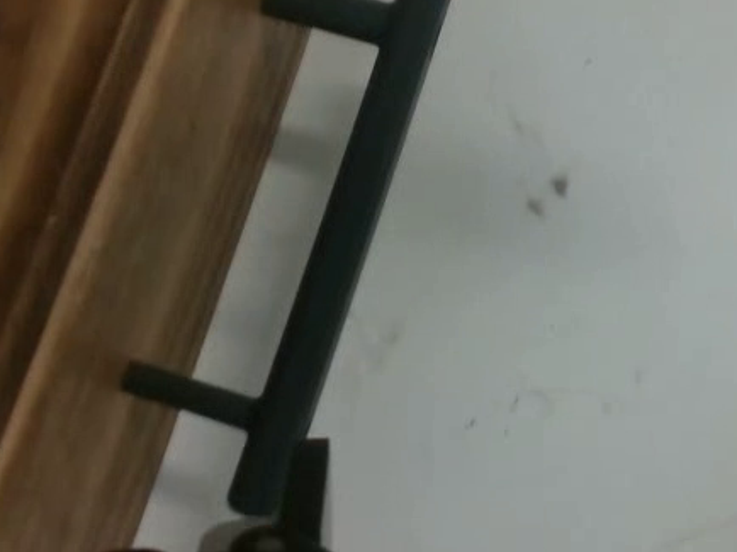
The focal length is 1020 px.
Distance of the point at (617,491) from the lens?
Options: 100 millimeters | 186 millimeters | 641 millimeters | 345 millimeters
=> 345 millimeters
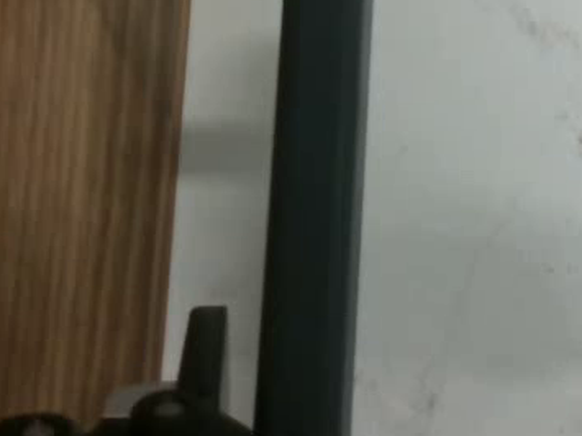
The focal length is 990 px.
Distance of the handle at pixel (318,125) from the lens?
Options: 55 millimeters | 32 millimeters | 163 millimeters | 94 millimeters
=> 163 millimeters
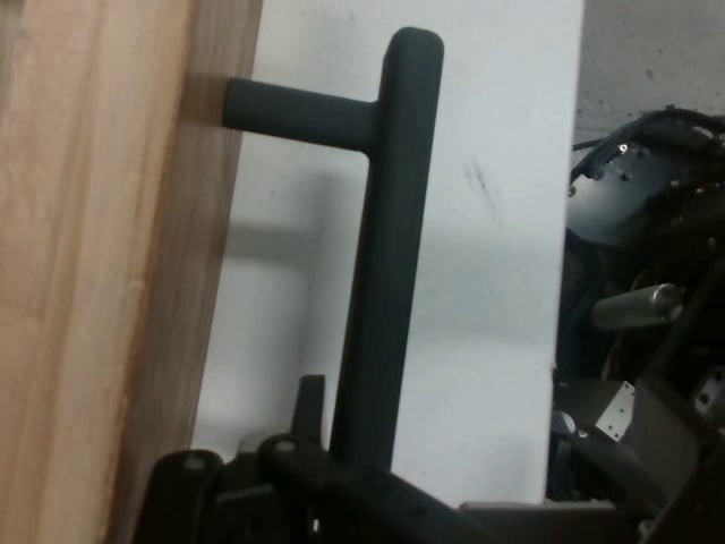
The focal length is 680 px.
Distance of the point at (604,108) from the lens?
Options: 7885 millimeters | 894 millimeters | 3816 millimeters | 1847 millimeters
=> 894 millimeters
